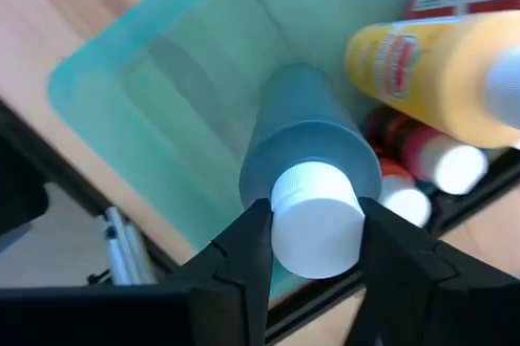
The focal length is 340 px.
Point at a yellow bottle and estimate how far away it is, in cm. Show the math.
Position in the image: (478, 72)
Edges: (477, 15), (490, 147)
Apparent span = sqrt((490 - 477)^2 + (147 - 15)^2) = 133 px
True span ≈ 4.8 cm
Distance from the camera = focal length * true span / apparent span = 340 * 4.8 / 133 = 12.3 cm
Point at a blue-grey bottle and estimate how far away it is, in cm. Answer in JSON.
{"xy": [306, 130], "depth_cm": 11.4}
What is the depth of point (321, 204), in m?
0.09
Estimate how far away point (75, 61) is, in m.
0.17
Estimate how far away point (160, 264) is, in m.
0.28
